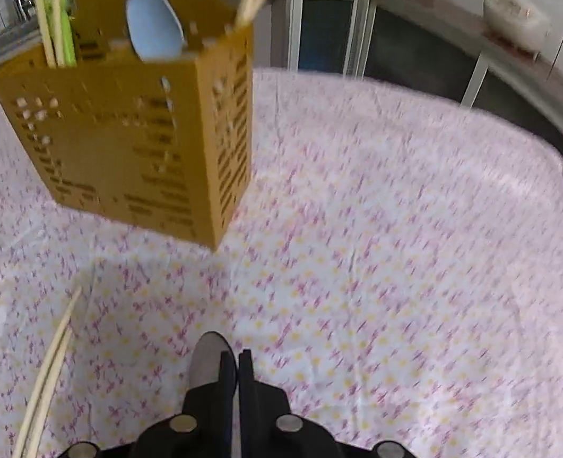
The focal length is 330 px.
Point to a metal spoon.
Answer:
[206, 355]

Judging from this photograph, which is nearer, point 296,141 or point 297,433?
point 297,433

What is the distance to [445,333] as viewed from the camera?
189 millimetres

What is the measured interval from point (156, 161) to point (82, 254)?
3.85 inches

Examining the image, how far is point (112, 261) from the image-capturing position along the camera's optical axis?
0.20m

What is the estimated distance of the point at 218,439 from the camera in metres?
0.07

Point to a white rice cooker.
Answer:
[513,15]

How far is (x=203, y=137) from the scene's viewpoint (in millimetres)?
142

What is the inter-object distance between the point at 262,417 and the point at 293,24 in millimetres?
1170

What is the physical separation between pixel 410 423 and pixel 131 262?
0.663 ft

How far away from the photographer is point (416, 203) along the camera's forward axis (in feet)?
0.83

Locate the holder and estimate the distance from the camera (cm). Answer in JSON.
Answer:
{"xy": [137, 148], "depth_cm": 15.5}

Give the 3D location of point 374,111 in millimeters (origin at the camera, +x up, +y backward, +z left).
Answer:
(125, -322, -100)

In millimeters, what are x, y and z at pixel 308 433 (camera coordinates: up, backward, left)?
(-50, -69, -8)

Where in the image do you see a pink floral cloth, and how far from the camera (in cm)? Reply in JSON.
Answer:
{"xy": [391, 270], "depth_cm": 21.4}

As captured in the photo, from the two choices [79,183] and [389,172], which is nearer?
[79,183]

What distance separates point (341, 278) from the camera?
206 millimetres

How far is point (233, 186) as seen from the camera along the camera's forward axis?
21.0 centimetres

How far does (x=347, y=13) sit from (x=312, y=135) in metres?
1.07

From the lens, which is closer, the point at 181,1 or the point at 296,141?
the point at 181,1

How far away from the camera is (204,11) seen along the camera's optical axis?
6.22 inches
